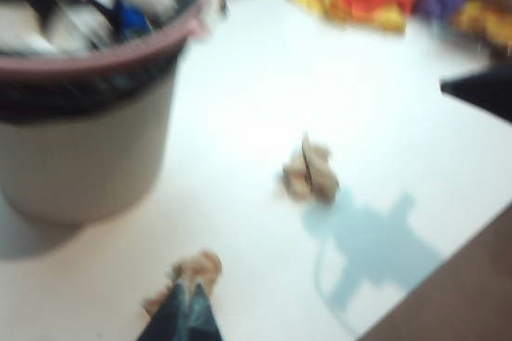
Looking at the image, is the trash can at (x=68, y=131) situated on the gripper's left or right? left
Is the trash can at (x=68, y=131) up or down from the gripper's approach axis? down
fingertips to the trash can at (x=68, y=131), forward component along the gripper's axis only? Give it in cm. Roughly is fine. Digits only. 22
